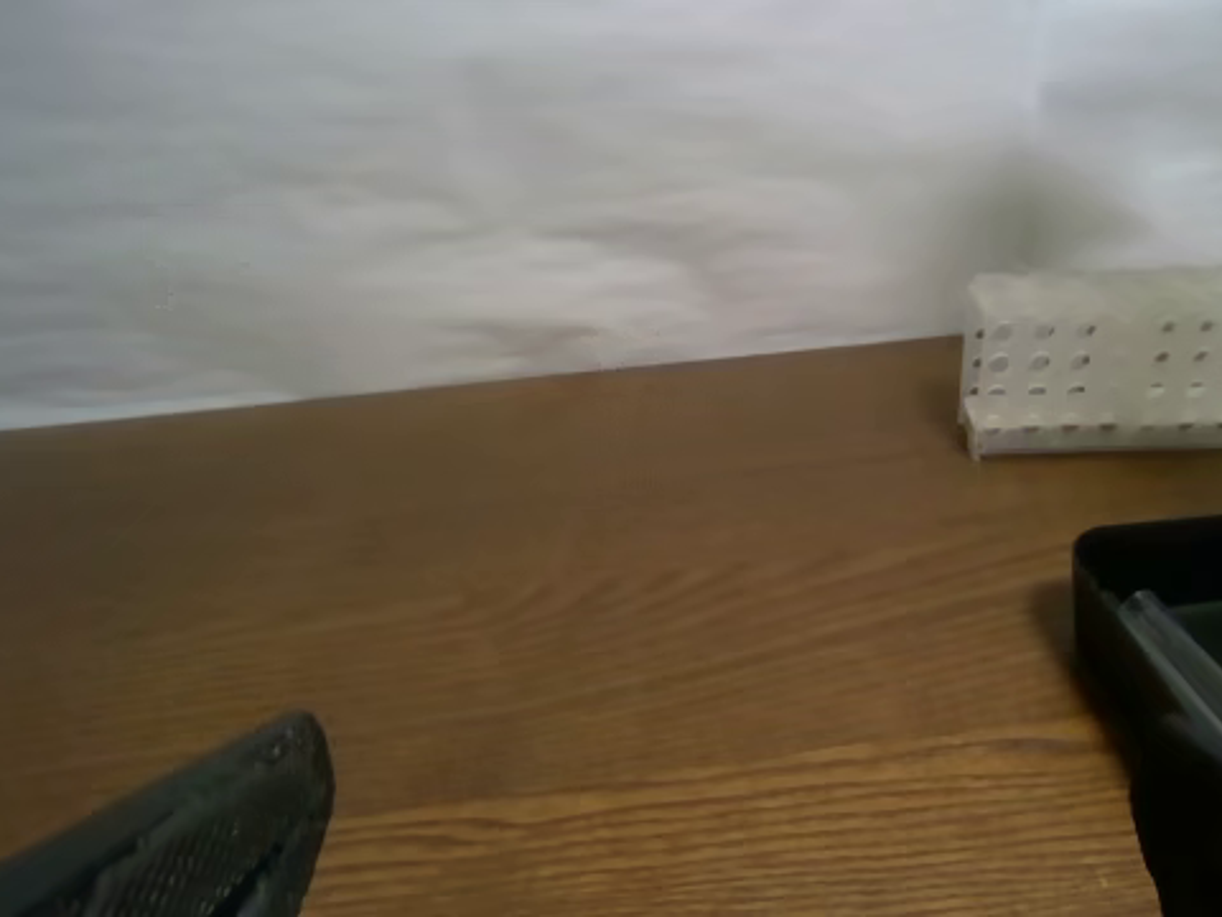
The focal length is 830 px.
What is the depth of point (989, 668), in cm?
34.1
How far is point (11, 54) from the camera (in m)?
0.50
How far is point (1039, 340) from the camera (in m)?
0.46
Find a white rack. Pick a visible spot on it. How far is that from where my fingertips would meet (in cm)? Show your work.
Where the fingertips would meet: at (726, 766), depth ≈ 9.6 cm
White rack: at (1118, 357), depth ≈ 46.3 cm
Forward = object depth - fingertip depth = 46.3 - 9.6 = 36.7 cm
Right of the fingertips ≈ 22.2 cm
Down from the fingertips ≈ -9.4 cm
Straight-line distance = √(forward² + right² + down²) = √(36.7² + 22.2² + (-9.4)²) = 43.9 cm
